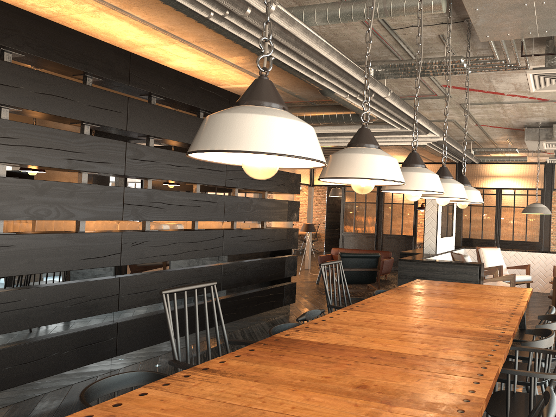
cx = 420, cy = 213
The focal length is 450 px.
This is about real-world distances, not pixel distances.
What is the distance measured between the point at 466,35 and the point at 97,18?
334 centimetres

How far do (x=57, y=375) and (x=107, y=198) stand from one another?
4.59 ft

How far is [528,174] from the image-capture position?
9.99 meters

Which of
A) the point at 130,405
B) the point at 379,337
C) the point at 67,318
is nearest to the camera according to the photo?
the point at 130,405

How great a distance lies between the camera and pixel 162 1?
2998mm

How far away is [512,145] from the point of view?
10095 mm

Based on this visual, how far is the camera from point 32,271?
3214mm

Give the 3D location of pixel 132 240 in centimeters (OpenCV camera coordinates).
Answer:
(-253, 24, 395)

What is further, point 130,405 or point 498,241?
point 498,241

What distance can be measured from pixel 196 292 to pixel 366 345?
3.09ft

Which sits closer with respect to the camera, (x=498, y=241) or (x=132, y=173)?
(x=132, y=173)

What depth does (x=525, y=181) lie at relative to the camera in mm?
10009

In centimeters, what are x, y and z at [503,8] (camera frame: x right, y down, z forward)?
(56, -139, 307)

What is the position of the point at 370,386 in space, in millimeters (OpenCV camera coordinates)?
(-187, 640, 1669)

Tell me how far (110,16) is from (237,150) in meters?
4.09

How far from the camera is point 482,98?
6.23 metres

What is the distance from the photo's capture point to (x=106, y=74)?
368 cm

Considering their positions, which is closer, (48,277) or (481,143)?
(48,277)

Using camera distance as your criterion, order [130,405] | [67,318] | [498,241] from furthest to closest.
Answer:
[498,241] > [67,318] > [130,405]

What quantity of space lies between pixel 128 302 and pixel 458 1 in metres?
3.75

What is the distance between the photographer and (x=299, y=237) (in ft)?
56.1

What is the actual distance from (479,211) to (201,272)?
765cm

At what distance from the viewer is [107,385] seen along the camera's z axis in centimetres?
180
